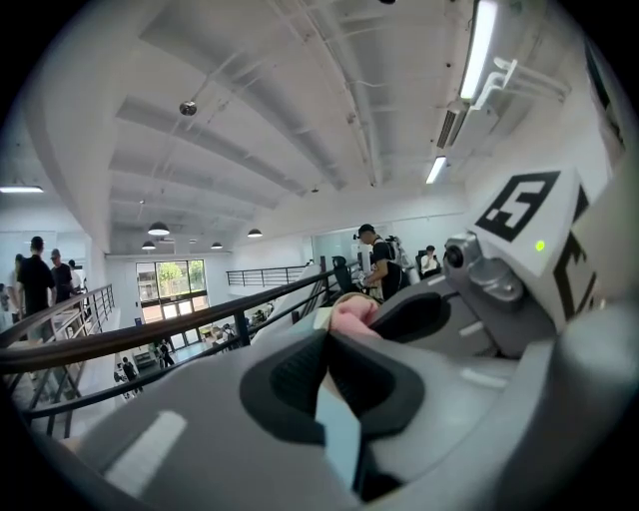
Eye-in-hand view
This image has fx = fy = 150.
Give the depth of the point at (383, 168) relative to the camera. Round it.
=> Roughly 3.8 m
Is the point at (376, 173) more distant from the camera than 7 m? Answer yes or no.
=> No
Looking at this photo, is the point at (309, 177) or the point at (194, 233) farther from where the picture was taken?
=> The point at (194, 233)
